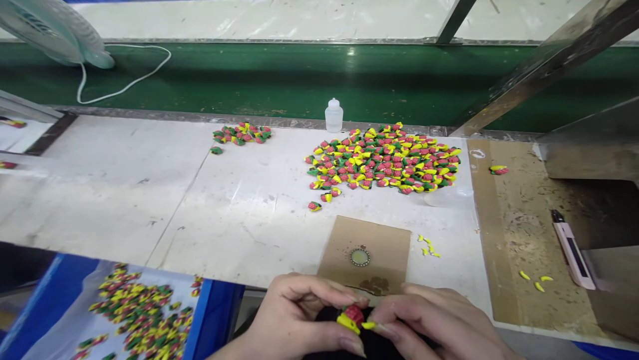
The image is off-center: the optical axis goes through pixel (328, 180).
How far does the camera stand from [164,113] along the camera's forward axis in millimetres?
411

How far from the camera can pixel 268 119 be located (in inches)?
15.02

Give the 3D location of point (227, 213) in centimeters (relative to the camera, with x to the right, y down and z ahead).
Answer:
(-19.4, 8.3, 30.0)

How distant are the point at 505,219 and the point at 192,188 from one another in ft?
1.946

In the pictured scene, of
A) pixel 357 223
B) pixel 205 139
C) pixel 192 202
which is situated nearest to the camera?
pixel 357 223

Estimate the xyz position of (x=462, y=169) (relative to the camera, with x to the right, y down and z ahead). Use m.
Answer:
(0.259, -0.030, 0.303)

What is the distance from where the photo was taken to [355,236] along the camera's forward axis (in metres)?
0.260

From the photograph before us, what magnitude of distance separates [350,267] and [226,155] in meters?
0.379

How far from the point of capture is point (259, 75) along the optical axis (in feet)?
1.491

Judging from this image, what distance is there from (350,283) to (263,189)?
10.06 inches

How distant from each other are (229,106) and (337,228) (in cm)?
48.2

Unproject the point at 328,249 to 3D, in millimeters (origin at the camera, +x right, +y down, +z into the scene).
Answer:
(0, 148, 255)

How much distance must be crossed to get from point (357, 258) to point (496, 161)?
14.14 inches

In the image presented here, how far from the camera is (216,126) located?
381 mm

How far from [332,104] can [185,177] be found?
14.43 inches

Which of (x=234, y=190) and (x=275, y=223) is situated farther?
(x=234, y=190)

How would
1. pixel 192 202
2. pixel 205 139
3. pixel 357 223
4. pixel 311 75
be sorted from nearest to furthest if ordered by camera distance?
pixel 357 223 → pixel 192 202 → pixel 205 139 → pixel 311 75

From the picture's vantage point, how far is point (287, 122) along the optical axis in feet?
1.224

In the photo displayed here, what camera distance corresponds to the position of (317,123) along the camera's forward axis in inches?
14.43

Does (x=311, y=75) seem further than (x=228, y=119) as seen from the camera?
Yes

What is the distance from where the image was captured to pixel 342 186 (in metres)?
0.302

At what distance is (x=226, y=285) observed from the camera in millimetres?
366

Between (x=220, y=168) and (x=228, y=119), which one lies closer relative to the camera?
(x=220, y=168)
